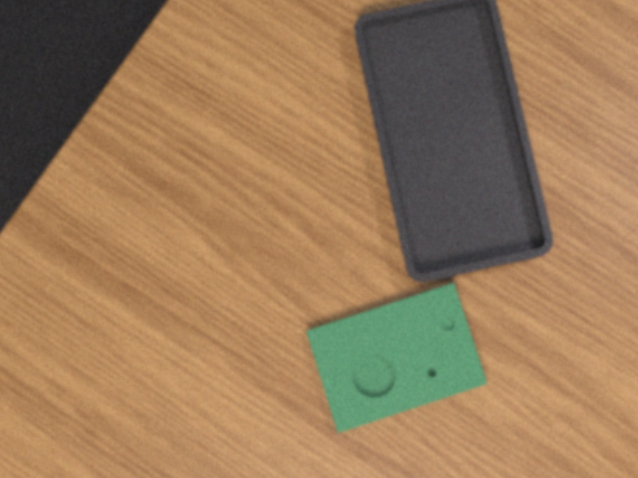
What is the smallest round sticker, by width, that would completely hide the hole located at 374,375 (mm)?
26
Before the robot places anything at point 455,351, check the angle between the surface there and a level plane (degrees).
0
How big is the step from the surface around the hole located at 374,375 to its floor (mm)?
5
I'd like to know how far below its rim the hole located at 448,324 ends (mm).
3
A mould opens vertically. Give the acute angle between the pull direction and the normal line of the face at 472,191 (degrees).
0
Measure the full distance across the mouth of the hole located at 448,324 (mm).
8
